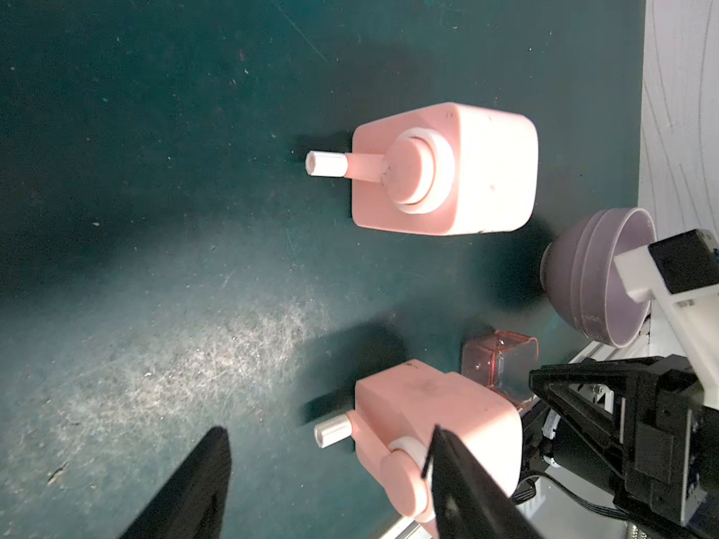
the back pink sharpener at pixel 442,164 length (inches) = 4.4
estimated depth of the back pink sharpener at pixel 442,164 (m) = 0.139
